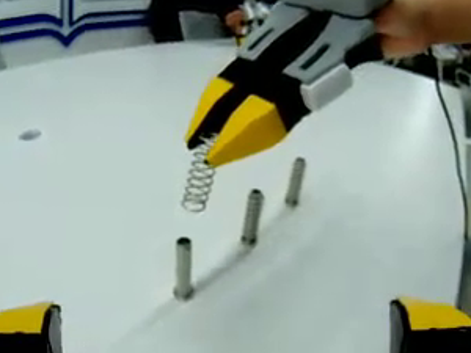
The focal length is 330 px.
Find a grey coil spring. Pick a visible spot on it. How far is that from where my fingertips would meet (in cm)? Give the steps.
Where the fingertips would meet: pixel (229, 306), depth ≈ 11.6 cm
Grey coil spring: pixel (201, 173), depth ≈ 20.8 cm
Ahead = object depth - fingertip depth = 20.8 - 11.6 = 9.2 cm
Right of the fingertips ≈ -1.5 cm
Down from the fingertips ≈ -4.4 cm
Total distance = √(ahead² + right² + down²) = √(9.2² + (-1.5)² + (-4.4)²) = 10.3 cm
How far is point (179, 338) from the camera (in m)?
0.215
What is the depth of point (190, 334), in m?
0.218
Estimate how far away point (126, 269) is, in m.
0.270
